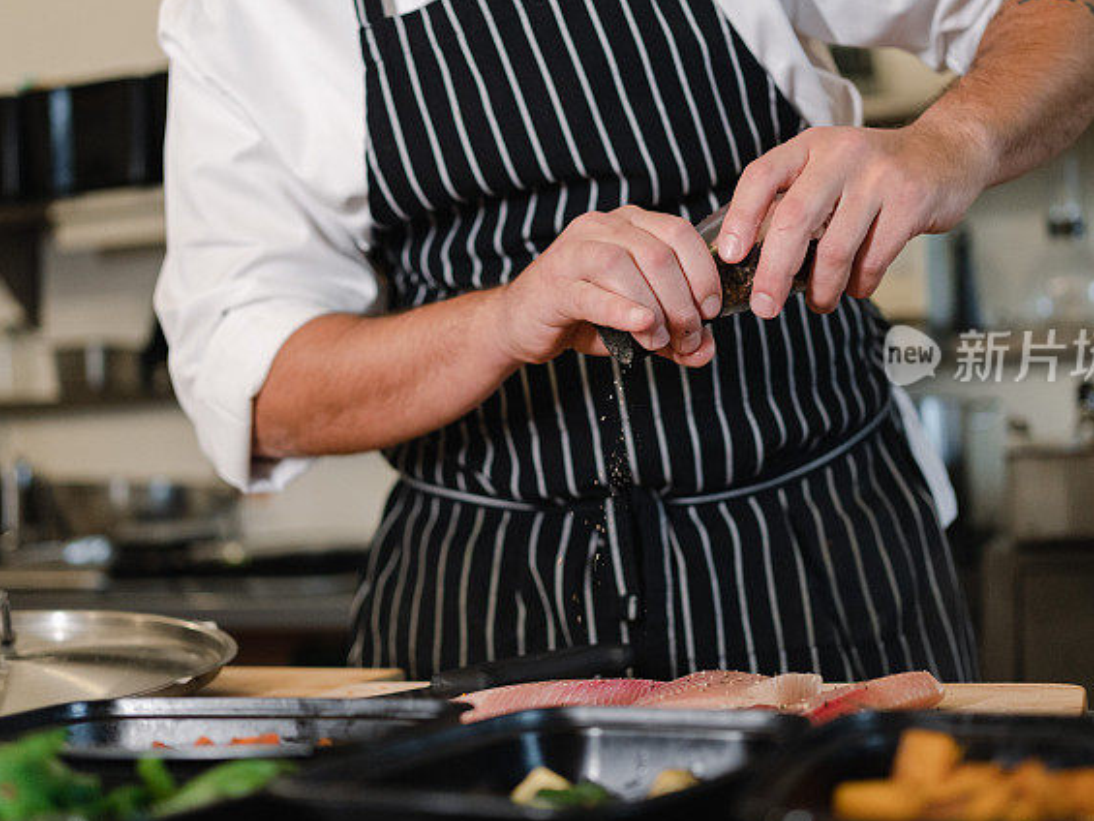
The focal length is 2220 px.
The black pepper grinder — real length (feet)? Tell me briefly.
I'd say 0.5 feet.

What's the depth of the black pepper grinder in this frame (feet)? Tell me briefly.
Maybe 4.8 feet.

Guess how far the raw fish fillet seen at (556, 696) is from the lens. [feet] Tell me briefly.
It's about 4.5 feet away.

